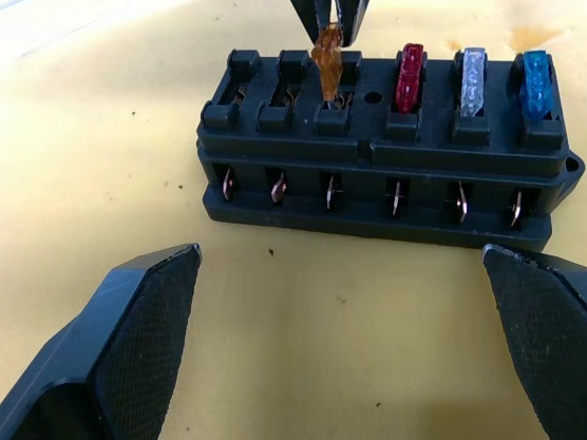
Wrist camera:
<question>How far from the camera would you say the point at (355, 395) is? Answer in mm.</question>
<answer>96 millimeters</answer>
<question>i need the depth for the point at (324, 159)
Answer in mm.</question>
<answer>108 millimeters</answer>
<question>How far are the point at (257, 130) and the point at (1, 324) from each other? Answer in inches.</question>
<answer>3.5 inches</answer>
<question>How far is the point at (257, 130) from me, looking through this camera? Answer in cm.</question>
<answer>10.8 centimeters</answer>
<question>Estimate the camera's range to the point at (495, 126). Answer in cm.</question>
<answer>10.1 centimeters</answer>
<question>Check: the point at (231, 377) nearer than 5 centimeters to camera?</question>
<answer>Nope</answer>
